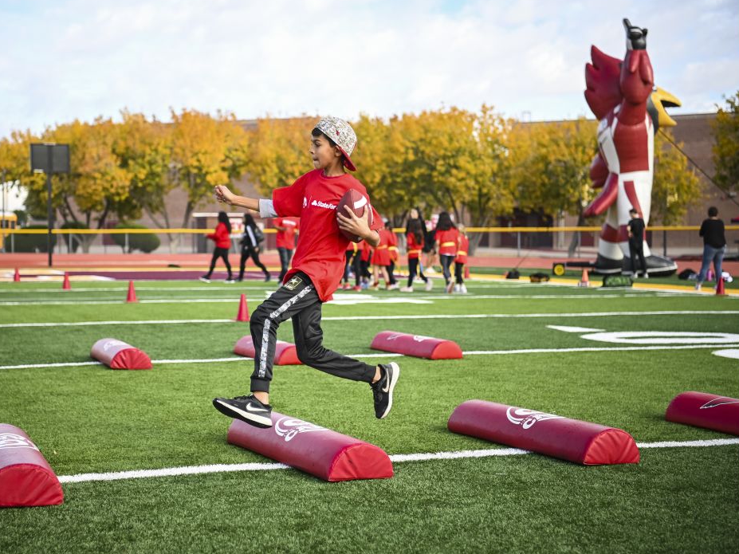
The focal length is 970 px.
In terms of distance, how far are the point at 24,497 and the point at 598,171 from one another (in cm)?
2523

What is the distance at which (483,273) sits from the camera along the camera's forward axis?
3384 cm

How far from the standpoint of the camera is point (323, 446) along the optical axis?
552 centimetres

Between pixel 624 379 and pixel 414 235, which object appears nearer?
pixel 624 379

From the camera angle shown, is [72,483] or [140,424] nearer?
[72,483]

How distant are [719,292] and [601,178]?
742 centimetres

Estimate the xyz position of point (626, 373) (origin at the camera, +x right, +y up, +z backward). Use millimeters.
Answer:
(2531, -953, -9749)

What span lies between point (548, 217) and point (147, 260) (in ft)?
108

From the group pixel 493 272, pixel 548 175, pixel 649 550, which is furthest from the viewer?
pixel 548 175

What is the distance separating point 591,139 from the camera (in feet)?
192

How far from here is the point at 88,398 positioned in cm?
811

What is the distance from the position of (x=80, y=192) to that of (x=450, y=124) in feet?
78.3

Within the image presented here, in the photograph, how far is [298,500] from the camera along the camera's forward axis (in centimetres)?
505

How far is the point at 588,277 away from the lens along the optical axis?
2912cm

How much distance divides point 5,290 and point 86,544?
63.4 feet

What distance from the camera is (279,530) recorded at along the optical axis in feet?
14.9

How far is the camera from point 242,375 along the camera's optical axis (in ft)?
31.2

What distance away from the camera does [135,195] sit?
6401 cm

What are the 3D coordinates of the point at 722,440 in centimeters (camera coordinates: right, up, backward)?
(238, -110, -671)

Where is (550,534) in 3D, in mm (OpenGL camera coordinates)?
(842, -1201, -4582)

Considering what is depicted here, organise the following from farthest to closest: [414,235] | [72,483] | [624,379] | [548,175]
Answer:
[548,175], [414,235], [624,379], [72,483]

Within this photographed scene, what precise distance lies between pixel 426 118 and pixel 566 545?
57.7m
